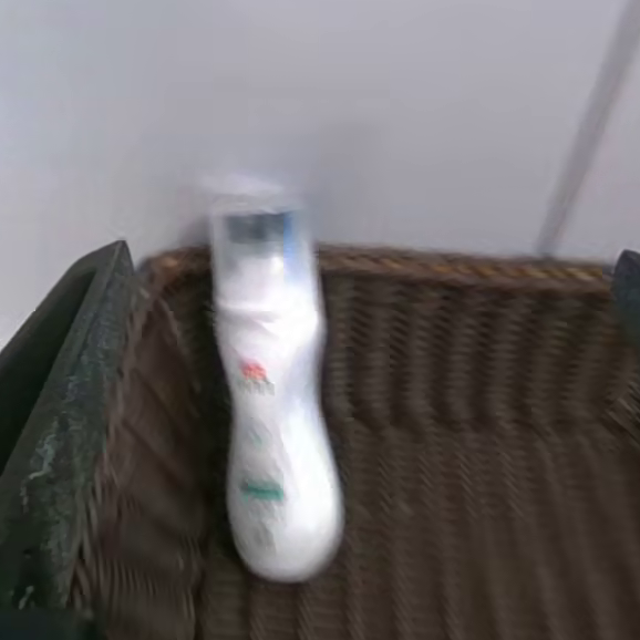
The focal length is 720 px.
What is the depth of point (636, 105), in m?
0.27
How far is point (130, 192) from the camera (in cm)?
31.1
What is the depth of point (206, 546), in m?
0.33
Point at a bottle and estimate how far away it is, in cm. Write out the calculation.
Position in the image: (271, 385)
Endpoints: (255, 178), (291, 583)
Span in pixels = sqrt((291 - 255)^2 + (583 - 178)^2) = 407 px
Actual span: about 17.3 cm
Depth = focal length * actual span / span in pixels = 720 * 17.3 / 407 = 30.6 cm
